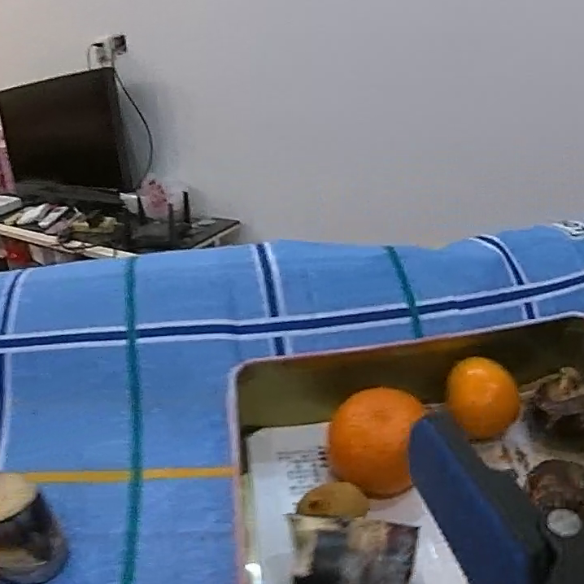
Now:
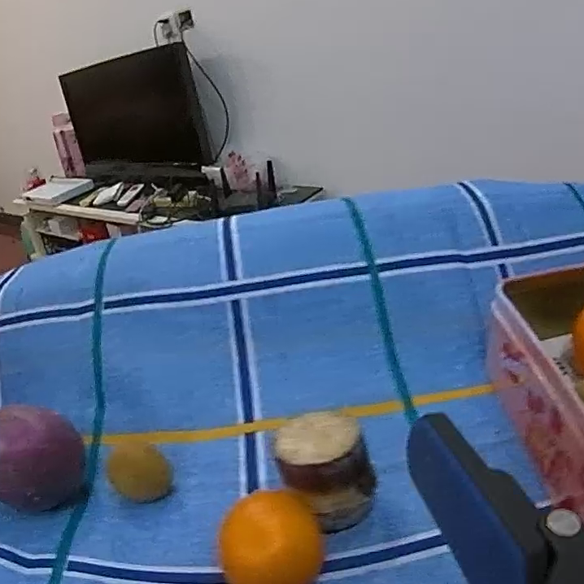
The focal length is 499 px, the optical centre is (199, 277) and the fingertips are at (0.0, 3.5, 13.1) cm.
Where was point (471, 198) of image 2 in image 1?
[260, 262]
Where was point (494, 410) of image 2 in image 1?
[225, 497]
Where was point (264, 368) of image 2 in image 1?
[16, 423]
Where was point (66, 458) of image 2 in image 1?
out of view
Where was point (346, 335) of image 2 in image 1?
[98, 398]
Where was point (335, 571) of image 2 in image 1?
out of view
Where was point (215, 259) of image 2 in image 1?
out of view
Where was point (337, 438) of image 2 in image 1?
[11, 502]
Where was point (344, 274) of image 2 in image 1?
[106, 337]
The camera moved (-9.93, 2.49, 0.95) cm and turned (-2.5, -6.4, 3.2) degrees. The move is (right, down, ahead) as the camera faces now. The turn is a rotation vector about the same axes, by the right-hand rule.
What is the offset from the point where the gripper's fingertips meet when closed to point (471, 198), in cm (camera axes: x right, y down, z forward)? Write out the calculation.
Same point in image 1: (260, 262)
Lens distortion: too large to triangulate
Depth: about 26.9 cm
Right of the camera: about 16.6 cm
Down from the camera: about -4.9 cm
Offset = (right, down, depth) - fingertips = (16.6, -4.9, 26.9) - (0.0, 3.5, 13.1) = (16.6, -8.4, 13.8) cm
Between the fingers? no
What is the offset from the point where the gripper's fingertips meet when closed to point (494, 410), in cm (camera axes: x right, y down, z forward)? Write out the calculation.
Same point in image 1: (225, 497)
Lens distortion: too large to triangulate
Depth: about 19.9 cm
Right of the camera: about 13.9 cm
Down from the camera: about 6.2 cm
Offset = (right, down, depth) - fingertips = (13.9, 6.2, 19.9) - (0.0, 3.5, 13.1) = (13.9, 2.7, 6.8) cm
Between the fingers? no
